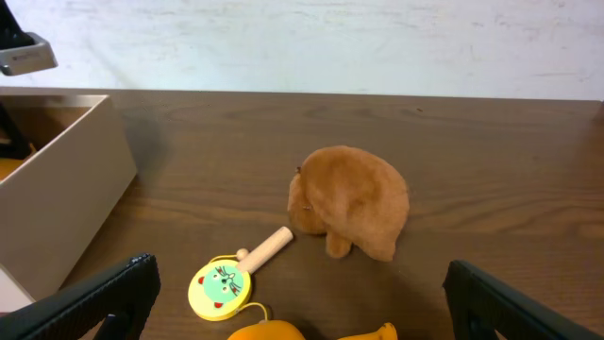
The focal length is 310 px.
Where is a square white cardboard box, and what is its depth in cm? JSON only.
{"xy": [61, 192], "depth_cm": 24.9}
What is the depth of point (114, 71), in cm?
58.5
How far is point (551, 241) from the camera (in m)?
0.294
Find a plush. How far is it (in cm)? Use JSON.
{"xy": [349, 198], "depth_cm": 24.6}
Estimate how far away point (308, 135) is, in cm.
45.9
